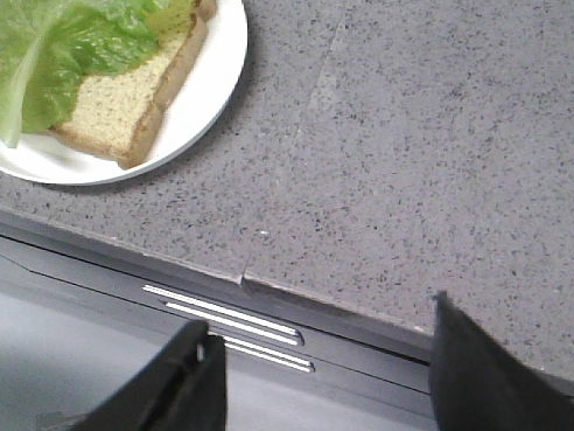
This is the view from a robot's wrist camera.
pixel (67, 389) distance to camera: 44.7 inches.
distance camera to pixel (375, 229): 12.2 inches.
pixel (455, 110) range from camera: 13.1 inches.
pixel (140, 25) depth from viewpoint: 12.8 inches.
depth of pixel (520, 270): 11.6 inches.
